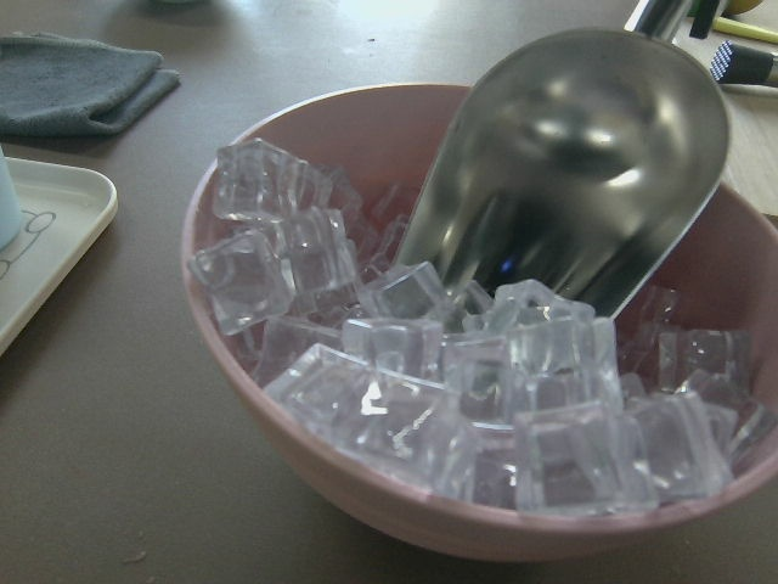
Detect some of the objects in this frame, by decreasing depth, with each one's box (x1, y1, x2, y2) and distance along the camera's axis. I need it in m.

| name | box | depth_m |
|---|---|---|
| black muddler | [710, 40, 778, 86] | 0.436 |
| gray cloth | [0, 34, 179, 136] | 0.405 |
| white tray | [0, 158, 118, 354] | 0.323 |
| light blue cup | [0, 147, 22, 249] | 0.295 |
| pink bowl | [182, 85, 778, 561] | 0.210 |
| metal ice scoop | [399, 0, 729, 315] | 0.201 |
| clear ice cube | [659, 330, 750, 392] | 0.200 |
| clear ice cube | [441, 335, 528, 423] | 0.135 |
| clear ice cube | [265, 344, 373, 443] | 0.132 |
| clear ice cube | [627, 392, 733, 502] | 0.120 |
| clear ice cube | [514, 406, 658, 516] | 0.113 |

